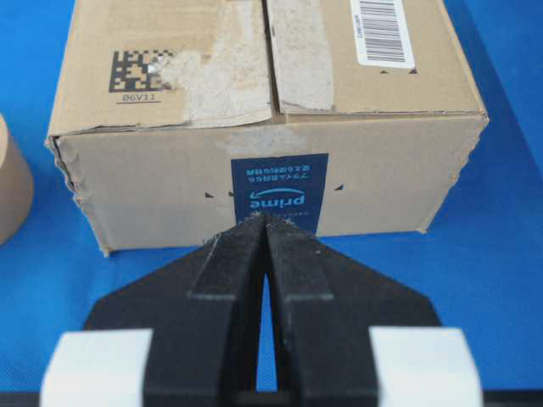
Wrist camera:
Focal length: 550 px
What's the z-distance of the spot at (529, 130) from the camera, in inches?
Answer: It's roughly 16.2 in from the lens.
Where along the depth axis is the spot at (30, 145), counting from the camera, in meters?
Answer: 0.383 m or so.
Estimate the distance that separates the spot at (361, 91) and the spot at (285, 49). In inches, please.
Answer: Estimated: 1.8 in.
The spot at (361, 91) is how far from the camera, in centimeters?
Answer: The spot at (361, 91) sits about 26.3 cm away.
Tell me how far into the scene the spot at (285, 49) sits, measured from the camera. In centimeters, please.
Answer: Depth: 27.6 cm.
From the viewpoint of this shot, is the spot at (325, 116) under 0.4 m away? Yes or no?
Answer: Yes.
